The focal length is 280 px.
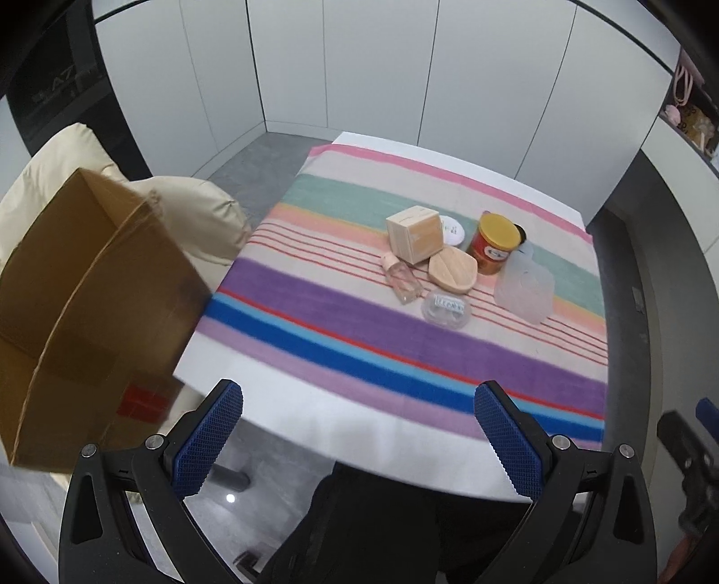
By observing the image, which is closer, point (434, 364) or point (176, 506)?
point (176, 506)

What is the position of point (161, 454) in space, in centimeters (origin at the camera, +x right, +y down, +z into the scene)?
(-5.7, 4.4, 5.6)

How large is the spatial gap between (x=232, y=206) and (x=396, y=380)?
31.3 centimetres

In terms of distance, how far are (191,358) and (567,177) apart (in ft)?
4.50

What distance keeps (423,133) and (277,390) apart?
3.967ft

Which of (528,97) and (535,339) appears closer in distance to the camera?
(535,339)

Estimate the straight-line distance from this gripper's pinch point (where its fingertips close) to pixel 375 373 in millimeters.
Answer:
155

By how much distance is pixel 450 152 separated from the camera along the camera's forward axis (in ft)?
3.48

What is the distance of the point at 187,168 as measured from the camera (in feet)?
3.29

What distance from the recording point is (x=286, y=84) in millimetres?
1036

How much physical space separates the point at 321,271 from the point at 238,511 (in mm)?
701

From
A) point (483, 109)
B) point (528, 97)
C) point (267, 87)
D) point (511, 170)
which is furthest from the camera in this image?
point (267, 87)

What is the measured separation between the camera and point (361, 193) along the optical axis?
1.328 feet

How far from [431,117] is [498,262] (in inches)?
38.77

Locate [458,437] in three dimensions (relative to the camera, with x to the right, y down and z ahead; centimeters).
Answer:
(10.5, 13.9, 24.7)

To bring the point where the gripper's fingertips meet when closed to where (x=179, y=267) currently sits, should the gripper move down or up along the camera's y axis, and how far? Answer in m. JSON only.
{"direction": "up", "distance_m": 0.072}

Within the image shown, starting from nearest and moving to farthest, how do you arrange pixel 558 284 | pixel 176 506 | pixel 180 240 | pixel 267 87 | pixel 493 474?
pixel 176 506 → pixel 493 474 → pixel 558 284 → pixel 180 240 → pixel 267 87

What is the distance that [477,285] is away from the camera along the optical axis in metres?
0.33

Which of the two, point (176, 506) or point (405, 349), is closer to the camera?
point (176, 506)

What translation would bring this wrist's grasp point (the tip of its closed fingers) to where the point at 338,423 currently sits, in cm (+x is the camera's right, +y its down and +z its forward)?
(-1.8, 8.4, 12.5)

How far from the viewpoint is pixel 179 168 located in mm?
958

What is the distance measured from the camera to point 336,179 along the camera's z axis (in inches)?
16.59

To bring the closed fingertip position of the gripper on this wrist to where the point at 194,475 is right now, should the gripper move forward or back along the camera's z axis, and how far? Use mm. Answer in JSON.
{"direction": "back", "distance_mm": 68}

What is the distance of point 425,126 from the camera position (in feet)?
3.29

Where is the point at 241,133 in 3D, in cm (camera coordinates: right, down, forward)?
(-62.7, -92.6, 119.5)

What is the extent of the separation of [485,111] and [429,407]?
1.12 metres

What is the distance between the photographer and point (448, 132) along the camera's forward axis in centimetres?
97.9
